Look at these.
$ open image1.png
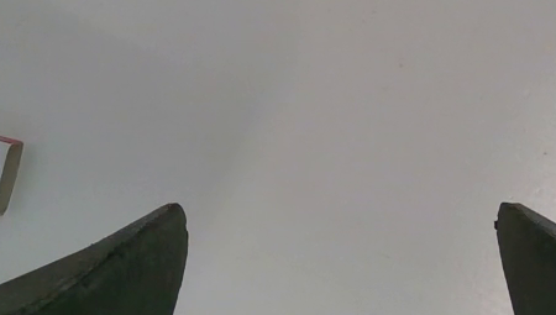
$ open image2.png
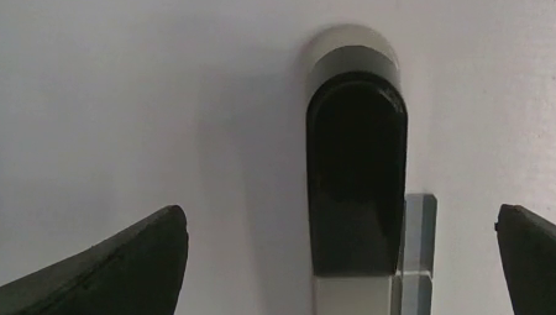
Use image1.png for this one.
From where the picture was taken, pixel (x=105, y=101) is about 300 mm away.
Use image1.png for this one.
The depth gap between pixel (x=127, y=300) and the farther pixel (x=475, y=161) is 171 mm.
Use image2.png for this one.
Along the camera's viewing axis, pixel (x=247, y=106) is 207 mm out.
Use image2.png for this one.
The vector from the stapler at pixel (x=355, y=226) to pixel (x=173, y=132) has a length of 91 mm.
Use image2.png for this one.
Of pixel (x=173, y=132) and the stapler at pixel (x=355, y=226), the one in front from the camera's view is the stapler at pixel (x=355, y=226).
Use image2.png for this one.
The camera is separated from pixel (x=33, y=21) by 207 mm.
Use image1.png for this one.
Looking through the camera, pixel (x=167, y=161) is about 297 mm away.
